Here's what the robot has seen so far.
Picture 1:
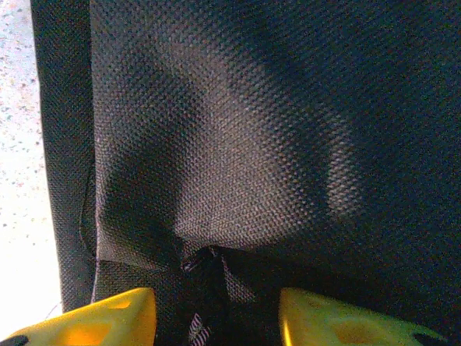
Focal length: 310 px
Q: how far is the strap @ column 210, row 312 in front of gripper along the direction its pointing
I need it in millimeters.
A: In the pointing direction, the distance still to close between the jaws and the strap @ column 210, row 312 is 10 mm.
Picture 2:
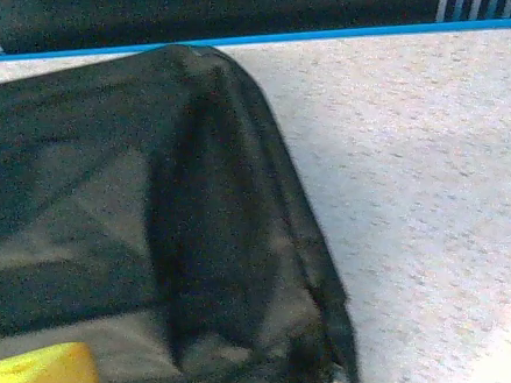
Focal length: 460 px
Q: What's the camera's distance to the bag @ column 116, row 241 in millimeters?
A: The camera sees the bag @ column 116, row 241 at a depth of 256 mm.
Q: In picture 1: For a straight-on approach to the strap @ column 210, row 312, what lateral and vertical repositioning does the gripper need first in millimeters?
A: To face the strap @ column 210, row 312 head-on, the hand should translate 2 mm to the left and 15 mm down.
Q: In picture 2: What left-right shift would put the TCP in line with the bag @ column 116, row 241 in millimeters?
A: The side-to-side move that centers the gripper on the bag @ column 116, row 241 is 114 mm to the left.
